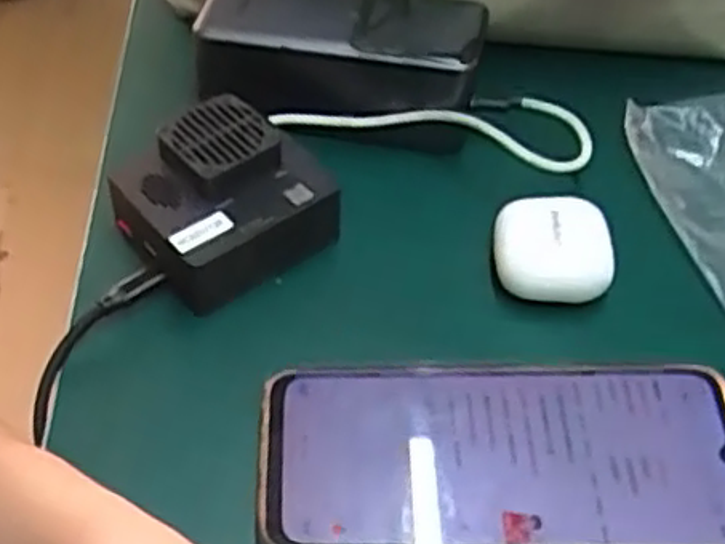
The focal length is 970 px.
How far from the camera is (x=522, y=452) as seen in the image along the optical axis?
1.151 feet

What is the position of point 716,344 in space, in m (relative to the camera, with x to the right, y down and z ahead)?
(0.130, 0.028, 0.385)

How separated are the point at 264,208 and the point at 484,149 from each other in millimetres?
110

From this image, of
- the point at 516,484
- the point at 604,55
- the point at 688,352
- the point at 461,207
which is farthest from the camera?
the point at 604,55

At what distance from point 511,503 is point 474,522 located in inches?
0.56

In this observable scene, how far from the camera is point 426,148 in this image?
0.465 meters

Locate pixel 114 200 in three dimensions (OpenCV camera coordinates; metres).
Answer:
(-0.107, -0.031, 0.411)

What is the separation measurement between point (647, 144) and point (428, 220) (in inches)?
4.20

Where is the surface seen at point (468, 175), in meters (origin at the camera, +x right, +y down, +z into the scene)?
(0.046, -0.043, 0.449)

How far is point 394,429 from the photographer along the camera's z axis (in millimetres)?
353

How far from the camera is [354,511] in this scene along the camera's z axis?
0.337m

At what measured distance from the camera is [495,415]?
36.0cm

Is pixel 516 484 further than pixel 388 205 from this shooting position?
No

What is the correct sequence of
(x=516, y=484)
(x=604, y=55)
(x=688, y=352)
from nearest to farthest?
(x=516, y=484), (x=688, y=352), (x=604, y=55)

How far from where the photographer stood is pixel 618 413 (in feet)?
1.173

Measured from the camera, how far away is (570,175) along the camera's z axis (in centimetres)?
43.6

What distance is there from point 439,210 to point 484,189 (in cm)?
2.2

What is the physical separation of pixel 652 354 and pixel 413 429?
0.095 metres

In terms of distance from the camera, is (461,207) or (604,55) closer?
(461,207)

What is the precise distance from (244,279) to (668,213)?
0.614 feet

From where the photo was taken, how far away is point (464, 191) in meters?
0.445

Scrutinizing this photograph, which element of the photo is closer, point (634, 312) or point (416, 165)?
point (634, 312)

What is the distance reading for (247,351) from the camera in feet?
1.302
